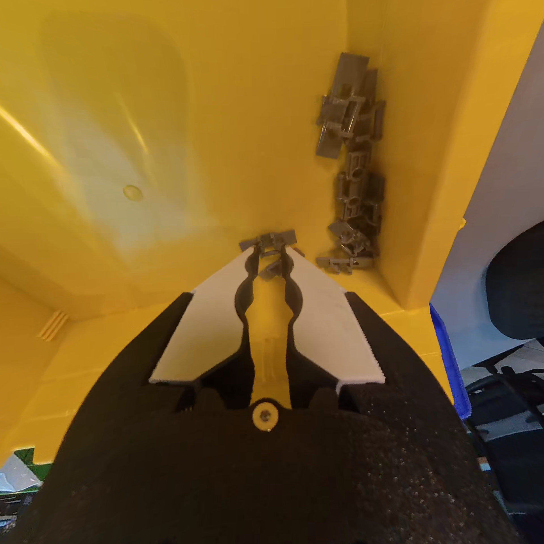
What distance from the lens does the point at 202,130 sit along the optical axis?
0.108 m

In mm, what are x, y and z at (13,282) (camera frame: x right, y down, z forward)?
(-189, 7, 167)

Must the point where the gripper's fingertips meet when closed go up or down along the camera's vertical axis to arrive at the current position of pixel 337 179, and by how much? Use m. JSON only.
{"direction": "up", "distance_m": 0.037}

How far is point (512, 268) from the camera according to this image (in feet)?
0.588

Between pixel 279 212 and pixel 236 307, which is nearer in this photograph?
pixel 236 307

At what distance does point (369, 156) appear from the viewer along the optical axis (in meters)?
0.116

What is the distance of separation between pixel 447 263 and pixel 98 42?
0.247 m

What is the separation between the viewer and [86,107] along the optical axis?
0.326ft

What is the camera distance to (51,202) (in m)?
0.128

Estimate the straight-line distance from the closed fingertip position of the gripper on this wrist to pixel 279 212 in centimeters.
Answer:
2.5

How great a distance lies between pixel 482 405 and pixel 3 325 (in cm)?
217.6

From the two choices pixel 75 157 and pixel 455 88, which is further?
pixel 75 157

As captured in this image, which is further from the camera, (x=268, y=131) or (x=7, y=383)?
(x=7, y=383)

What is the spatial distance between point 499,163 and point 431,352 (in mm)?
115

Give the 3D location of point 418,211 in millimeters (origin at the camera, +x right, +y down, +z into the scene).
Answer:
(64, -26, 99)

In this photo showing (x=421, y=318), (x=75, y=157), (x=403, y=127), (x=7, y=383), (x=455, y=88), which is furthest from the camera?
(x=7, y=383)

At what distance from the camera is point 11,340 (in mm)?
162

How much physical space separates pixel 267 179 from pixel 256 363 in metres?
0.111

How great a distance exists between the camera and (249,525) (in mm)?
38

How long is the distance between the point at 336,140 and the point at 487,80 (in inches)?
2.23

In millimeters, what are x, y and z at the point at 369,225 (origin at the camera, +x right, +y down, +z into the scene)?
(61, -29, 144)

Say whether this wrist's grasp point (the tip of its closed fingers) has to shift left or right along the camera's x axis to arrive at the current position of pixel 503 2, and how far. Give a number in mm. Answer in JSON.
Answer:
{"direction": "right", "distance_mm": 53}

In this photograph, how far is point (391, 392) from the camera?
6.1 cm

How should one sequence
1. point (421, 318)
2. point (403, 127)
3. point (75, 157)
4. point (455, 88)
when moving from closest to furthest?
point (455, 88)
point (403, 127)
point (75, 157)
point (421, 318)

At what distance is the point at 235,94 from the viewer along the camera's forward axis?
0.327ft

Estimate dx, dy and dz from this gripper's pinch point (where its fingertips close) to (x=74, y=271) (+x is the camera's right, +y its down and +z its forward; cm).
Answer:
(-14.1, 1.4, 1.1)

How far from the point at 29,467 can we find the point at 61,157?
0.381 metres
